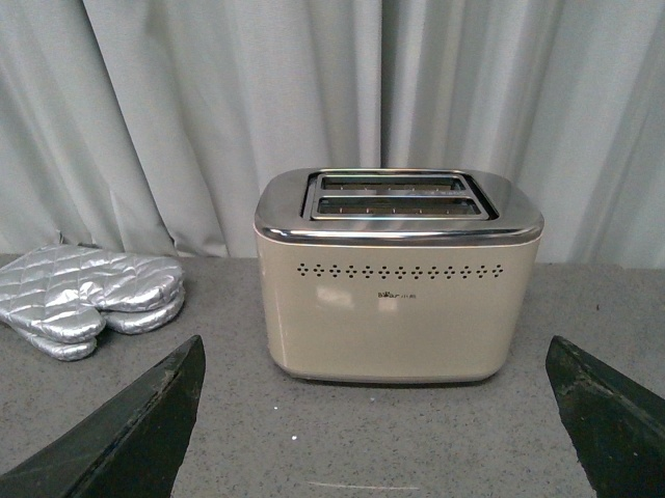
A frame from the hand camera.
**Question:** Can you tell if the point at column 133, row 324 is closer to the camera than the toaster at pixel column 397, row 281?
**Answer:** No.

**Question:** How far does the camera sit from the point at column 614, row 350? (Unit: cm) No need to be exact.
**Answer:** 46

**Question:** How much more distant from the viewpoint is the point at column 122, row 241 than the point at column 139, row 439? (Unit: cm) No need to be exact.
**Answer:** 55

